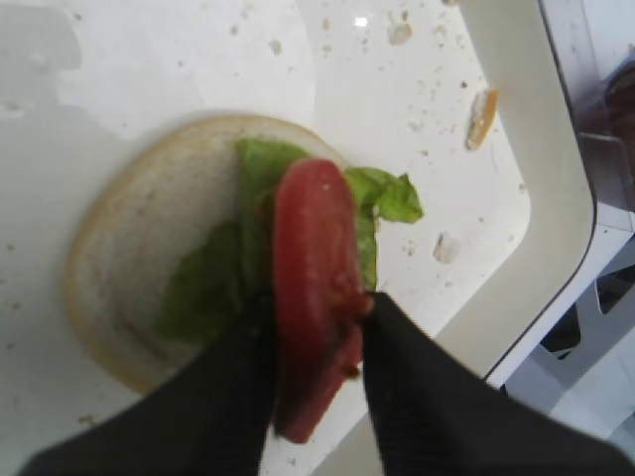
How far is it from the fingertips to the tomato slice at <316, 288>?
26 mm
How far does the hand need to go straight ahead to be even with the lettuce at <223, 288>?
16 mm
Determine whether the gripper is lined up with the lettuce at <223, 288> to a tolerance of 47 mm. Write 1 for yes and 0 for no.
1
